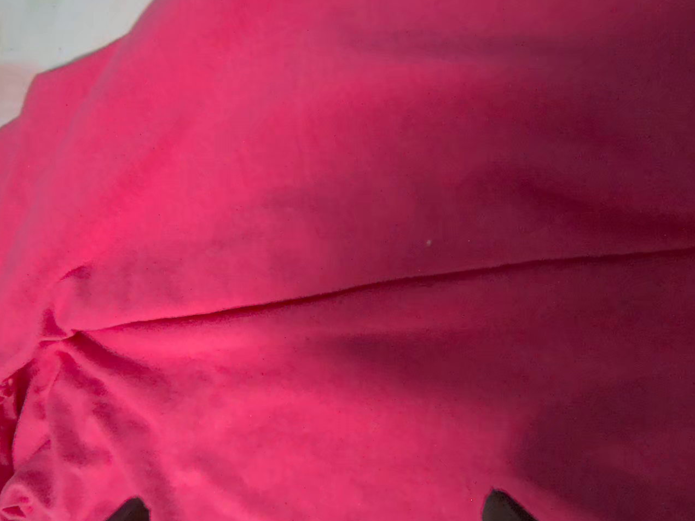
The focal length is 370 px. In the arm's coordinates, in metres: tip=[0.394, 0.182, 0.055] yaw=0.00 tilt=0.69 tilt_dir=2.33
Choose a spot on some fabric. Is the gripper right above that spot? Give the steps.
Fabric: at (387, 245)
Going straight down, the gripper lands at: (358, 458)
Error right in the image ≈ 0.012 m
Error up in the image ≈ 0.067 m
Image right, in the arm's axes = (cos(yaw), sin(yaw)) = (cos(0.00), sin(0.00)) = (1.000, 0.000)
Image up, in the arm's axes = (-sin(yaw), cos(yaw)) = (0.000, 1.000)
Move = error right * image right + error up * image up = 0.012 * (1.000, 0.000) + 0.067 * (0.000, 1.000) = (0.012, 0.067) m
Target = tip + move = (0.394, 0.182) + (0.012, 0.067) = (0.406, 0.249) m
Length of the move = sqrt(0.012^2 + 0.067^2) = 0.068 m
Lined up (within 0.02 m)? 0.068 >= 0.02, so no
